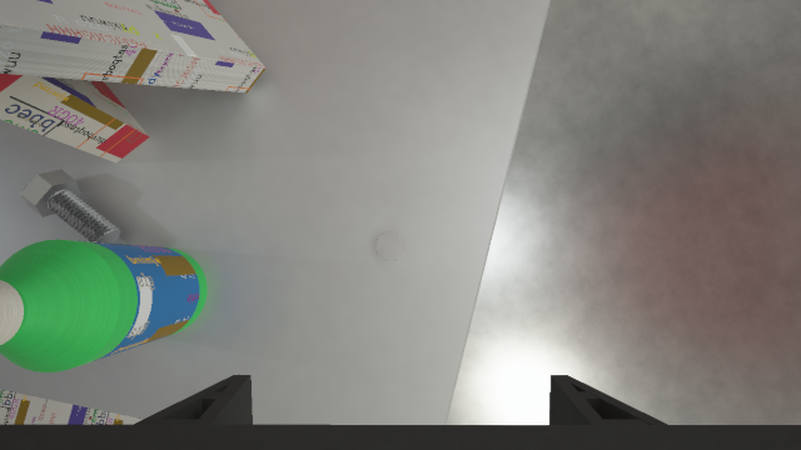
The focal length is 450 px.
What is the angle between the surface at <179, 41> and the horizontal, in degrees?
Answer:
About 63°
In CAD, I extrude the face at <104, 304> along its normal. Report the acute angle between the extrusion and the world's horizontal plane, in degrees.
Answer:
About 32°
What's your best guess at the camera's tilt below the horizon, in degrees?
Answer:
About 85°
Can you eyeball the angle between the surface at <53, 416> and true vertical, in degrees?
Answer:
About 90°
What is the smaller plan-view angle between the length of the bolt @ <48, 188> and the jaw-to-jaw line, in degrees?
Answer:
About 38°
